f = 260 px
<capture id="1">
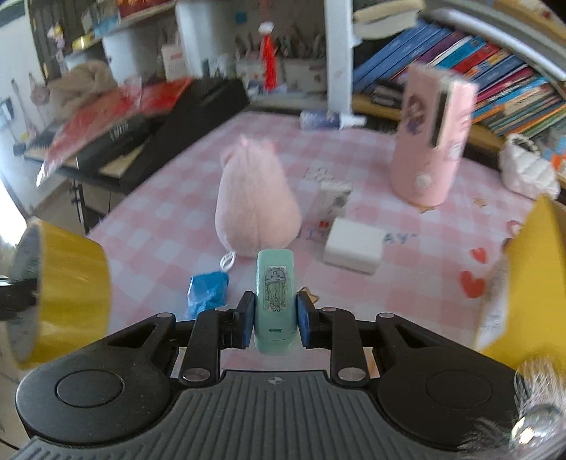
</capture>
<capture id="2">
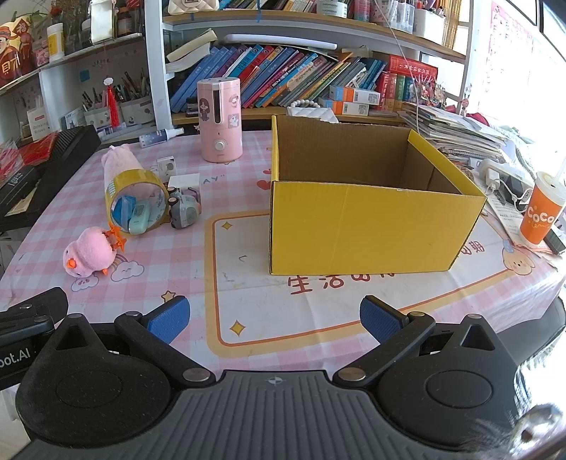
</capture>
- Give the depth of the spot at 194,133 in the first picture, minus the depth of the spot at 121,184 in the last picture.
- 0.154 m
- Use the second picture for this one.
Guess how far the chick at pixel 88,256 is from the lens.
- 0.255 m
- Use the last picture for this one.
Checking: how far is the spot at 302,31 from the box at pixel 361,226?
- 0.723 m
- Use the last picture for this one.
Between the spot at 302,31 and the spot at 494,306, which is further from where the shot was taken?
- the spot at 302,31
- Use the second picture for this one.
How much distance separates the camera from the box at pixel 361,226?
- 0.248 m
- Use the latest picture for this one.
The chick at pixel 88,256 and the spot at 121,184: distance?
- 0.100 m
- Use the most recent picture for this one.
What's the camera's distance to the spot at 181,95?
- 0.642 m
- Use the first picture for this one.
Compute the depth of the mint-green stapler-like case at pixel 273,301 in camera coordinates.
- 0.118 m
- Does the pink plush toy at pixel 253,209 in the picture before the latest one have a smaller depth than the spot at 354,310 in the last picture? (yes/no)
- yes
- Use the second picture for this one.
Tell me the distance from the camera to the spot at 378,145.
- 0.402 m
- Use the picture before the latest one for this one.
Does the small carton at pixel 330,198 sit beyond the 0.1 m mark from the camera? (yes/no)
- yes
